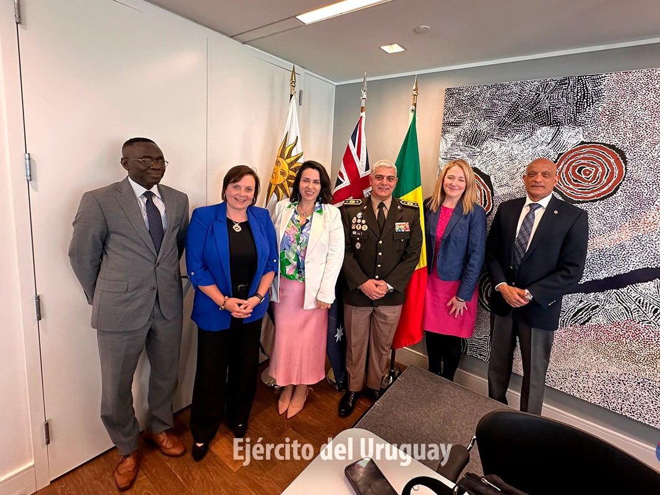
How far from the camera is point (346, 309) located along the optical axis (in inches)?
95.6

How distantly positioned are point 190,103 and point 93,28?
0.56 meters

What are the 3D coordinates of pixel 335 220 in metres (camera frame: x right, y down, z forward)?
(0.04, -0.18, 2.27)

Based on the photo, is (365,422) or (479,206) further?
(479,206)

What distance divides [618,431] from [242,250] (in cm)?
267

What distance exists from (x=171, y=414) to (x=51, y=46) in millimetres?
2047

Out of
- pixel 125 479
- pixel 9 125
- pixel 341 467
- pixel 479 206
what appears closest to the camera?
pixel 341 467

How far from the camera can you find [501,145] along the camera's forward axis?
238 centimetres

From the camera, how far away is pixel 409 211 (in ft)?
7.80

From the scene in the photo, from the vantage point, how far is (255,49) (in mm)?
2502

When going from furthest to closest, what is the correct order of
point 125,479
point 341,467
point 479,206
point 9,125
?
1. point 479,206
2. point 125,479
3. point 9,125
4. point 341,467

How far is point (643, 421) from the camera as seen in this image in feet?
6.53

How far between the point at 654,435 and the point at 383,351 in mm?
1731

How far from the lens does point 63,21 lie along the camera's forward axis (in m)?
1.64

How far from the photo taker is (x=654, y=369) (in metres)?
1.92

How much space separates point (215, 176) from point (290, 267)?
0.84 meters

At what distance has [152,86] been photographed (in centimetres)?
198

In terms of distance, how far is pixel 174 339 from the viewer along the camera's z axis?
1.97m

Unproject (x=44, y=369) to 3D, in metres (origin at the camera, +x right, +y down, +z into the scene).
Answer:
(-1.45, 0.62, 1.77)

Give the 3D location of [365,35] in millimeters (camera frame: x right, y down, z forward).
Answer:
(228, -1322, 2086)

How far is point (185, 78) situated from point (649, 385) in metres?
3.40

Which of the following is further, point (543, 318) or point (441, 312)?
point (441, 312)
